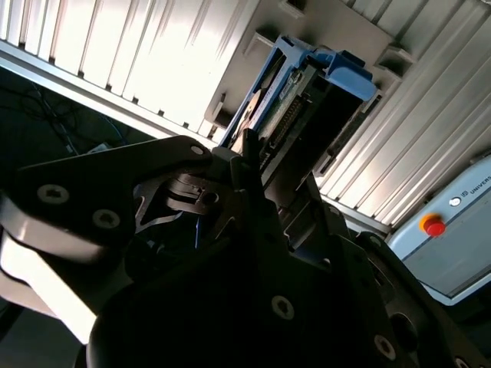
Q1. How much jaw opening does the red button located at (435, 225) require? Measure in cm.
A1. 3.6 cm

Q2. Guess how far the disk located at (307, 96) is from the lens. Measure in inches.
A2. 4.9 in

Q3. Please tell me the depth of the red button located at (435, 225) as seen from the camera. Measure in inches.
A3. 18.9 in

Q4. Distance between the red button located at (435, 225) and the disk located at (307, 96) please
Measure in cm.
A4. 46.4 cm

